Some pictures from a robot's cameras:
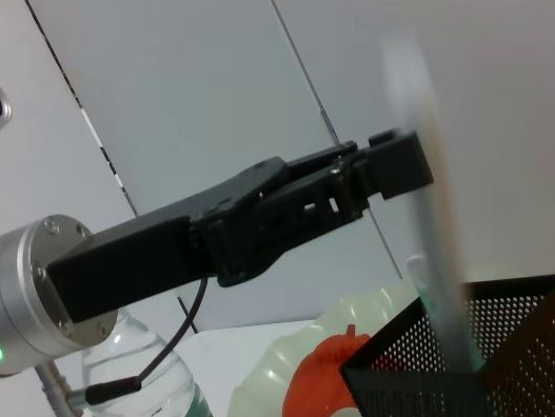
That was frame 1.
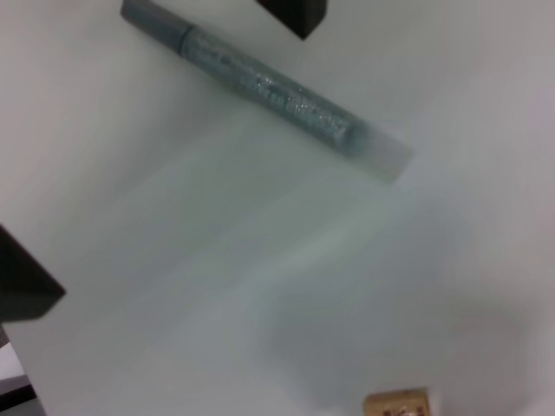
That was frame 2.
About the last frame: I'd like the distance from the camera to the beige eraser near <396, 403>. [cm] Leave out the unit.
18.7
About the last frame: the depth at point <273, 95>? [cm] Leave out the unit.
19.5
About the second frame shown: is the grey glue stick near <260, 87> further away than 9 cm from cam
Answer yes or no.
Yes.
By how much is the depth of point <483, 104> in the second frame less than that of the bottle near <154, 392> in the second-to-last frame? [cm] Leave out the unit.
14.9
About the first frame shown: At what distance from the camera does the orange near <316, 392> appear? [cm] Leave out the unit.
39.2
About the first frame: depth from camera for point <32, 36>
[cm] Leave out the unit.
85.1
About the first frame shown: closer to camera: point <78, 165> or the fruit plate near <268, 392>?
fruit plate near <268, 392>
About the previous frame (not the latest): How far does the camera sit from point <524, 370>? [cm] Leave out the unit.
22.7
